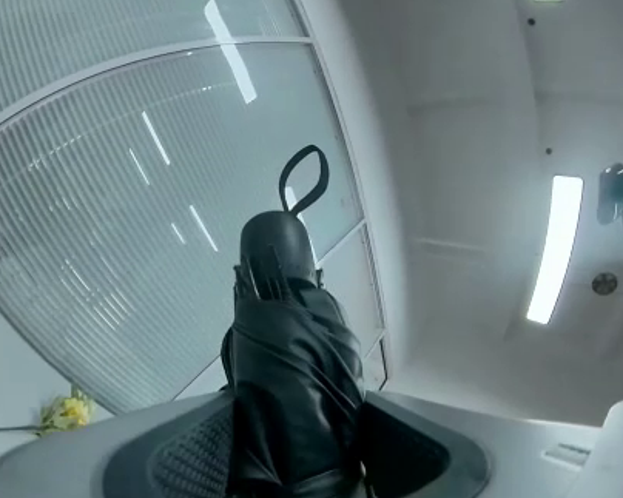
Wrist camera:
Q: camera to pixel (212, 232) longer than camera to the umbrella? True or false?
A: True
Q: Let me know the depth of pixel (207, 369). Answer in meters.
A: 0.815m
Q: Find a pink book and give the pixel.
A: No pink book visible
Q: Which one is more distant from the lens: pixel (346, 134) or pixel (505, 343)?
A: Pixel (505, 343)
